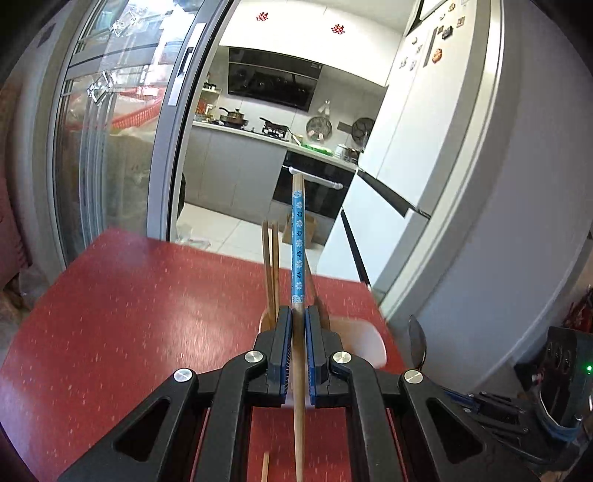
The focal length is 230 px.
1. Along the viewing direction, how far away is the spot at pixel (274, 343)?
approx. 8.6 cm
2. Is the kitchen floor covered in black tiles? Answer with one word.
No
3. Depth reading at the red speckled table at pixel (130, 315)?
approx. 30.4 cm
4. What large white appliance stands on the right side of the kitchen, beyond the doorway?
A fridge
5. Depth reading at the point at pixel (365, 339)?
approx. 29.4 cm
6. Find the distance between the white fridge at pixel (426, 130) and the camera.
approx. 55.7 cm
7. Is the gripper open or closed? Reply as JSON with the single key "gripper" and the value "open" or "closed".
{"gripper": "closed"}
